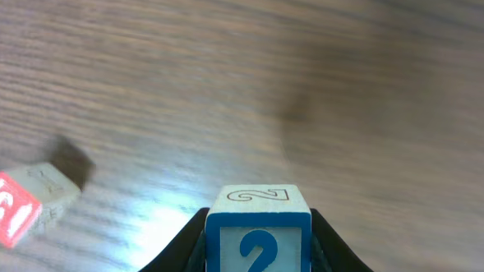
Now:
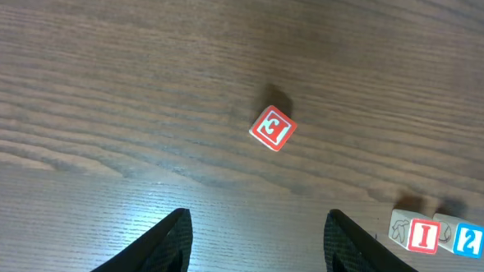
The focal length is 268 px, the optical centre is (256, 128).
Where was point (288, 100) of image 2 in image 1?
[80, 151]
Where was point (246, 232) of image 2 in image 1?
out of view
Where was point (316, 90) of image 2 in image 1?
[124, 137]
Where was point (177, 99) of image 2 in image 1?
out of view
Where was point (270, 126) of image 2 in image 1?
[0, 206]
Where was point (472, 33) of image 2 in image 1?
[410, 36]
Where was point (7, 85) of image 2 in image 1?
out of view
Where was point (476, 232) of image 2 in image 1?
out of view
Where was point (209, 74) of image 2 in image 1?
out of view
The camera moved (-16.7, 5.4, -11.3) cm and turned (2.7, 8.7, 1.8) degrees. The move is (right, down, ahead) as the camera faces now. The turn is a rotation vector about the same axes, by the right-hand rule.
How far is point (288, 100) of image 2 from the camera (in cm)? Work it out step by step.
In image 1: (80, 151)
Lens distortion: small
Without the rotation = (80, 151) rotated by (-2.7, -8.7, -1.8) degrees = (15, 174)
Shift in x = 15 − 288 = -273 px
Pixels from centre = 15 − 256 = -241 px
Depth = (focal length × move right − pixels from centre × move ahead) ÷ shift = (268 × (-16.7) − (-241) × (-11.3)) ÷ (-273) = (-4475.6 − 2723.3) ÷ (-273) = -7198.9 ÷ (-273) = 26.4 cm
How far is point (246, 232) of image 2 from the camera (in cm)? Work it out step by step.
In image 1: out of view, so can't triangulate
Estimated depth ≈ 25.8 cm
